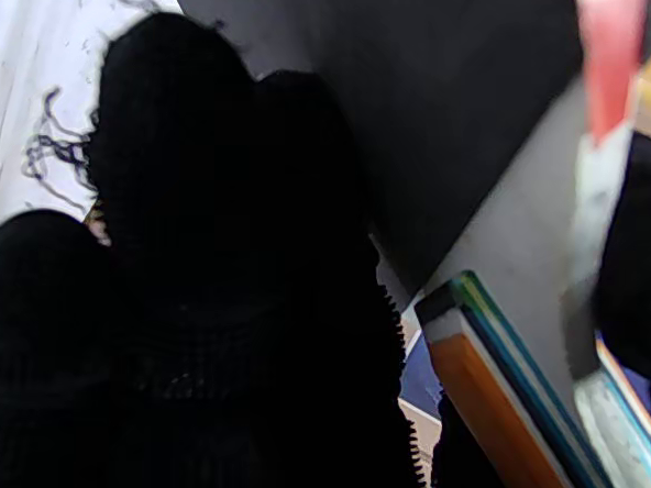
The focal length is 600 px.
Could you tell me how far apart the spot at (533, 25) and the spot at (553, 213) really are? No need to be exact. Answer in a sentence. I'd say 1 inch.
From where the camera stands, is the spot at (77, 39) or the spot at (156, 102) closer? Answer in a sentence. The spot at (156, 102) is nearer.
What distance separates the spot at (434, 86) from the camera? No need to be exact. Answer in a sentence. It's roughly 3 inches from the lens.
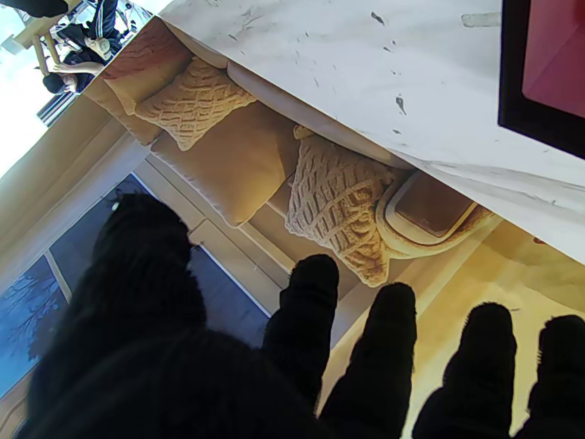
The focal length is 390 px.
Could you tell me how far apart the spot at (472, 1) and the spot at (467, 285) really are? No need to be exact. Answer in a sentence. I'd say 13 inches.
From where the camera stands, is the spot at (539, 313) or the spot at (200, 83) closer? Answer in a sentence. The spot at (539, 313) is nearer.
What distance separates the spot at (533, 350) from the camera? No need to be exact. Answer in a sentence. It's roughly 15 inches from the lens.
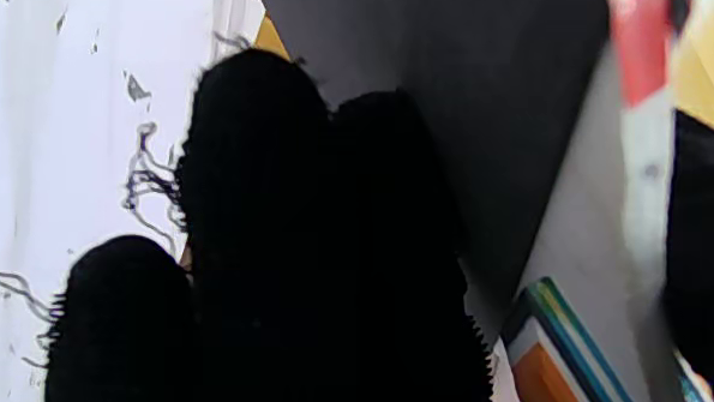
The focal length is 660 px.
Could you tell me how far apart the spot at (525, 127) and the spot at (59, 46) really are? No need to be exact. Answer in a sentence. I'd say 10 inches.
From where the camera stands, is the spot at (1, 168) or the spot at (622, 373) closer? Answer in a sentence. The spot at (622, 373) is nearer.
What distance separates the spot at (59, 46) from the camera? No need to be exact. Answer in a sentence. It's roughly 11 inches from the lens.
